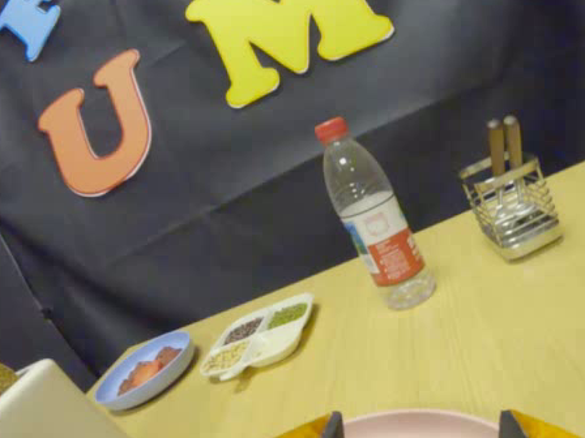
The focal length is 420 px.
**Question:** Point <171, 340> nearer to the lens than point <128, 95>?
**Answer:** yep

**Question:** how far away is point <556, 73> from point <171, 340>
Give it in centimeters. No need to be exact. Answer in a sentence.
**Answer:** I'd say 91 centimetres.

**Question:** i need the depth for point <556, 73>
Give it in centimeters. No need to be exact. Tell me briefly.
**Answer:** 66 centimetres.

